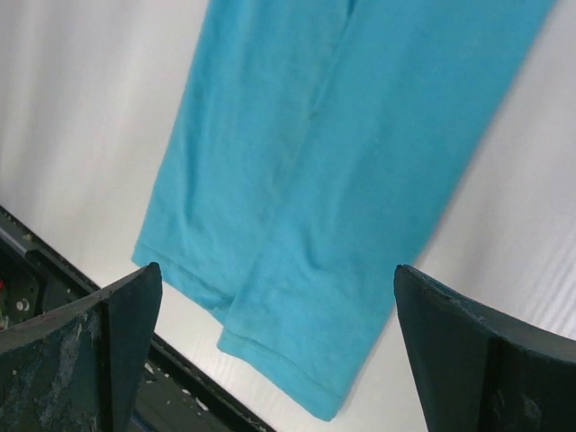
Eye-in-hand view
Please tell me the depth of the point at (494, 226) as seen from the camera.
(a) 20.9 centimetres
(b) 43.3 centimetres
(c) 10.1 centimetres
a
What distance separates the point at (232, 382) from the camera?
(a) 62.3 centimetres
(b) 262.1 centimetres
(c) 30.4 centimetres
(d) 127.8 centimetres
c
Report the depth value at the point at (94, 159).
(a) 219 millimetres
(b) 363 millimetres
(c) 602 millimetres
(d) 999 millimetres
b
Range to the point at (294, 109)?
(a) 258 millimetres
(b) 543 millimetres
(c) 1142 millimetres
a
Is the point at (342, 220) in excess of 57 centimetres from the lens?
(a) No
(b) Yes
a
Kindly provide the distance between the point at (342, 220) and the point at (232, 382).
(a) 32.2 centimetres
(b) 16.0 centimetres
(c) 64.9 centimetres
b
